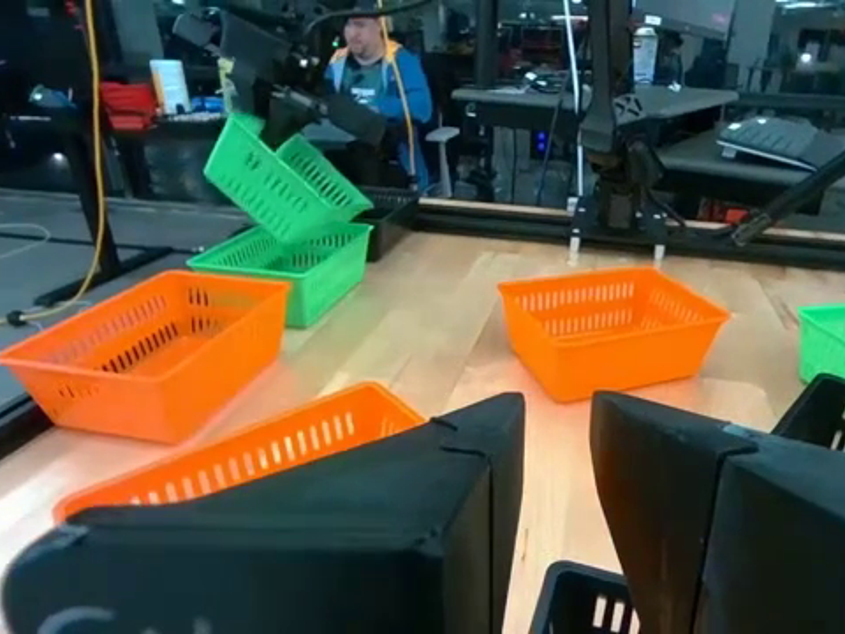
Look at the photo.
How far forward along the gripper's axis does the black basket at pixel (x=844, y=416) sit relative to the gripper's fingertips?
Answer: Approx. 24.5cm
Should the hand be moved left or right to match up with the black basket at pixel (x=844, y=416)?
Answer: Right
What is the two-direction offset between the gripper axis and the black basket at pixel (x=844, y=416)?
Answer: 21.9cm to the right, then 13.8cm down
